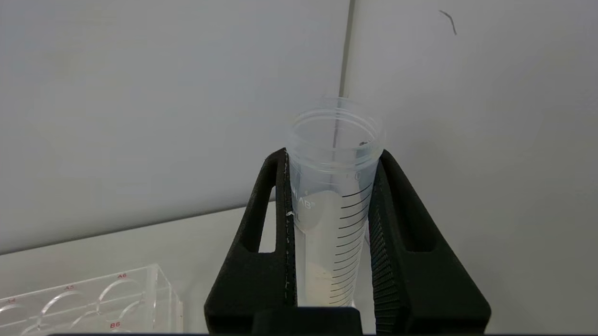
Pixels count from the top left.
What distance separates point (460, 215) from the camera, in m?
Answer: About 0.186 metres
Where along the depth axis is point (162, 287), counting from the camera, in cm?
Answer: About 24.7 centimetres
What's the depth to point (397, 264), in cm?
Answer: About 10.1 centimetres
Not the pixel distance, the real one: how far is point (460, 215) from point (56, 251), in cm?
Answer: About 38.7 centimetres
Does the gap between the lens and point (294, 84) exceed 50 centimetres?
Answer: No
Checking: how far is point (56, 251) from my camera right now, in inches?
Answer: About 12.9 inches
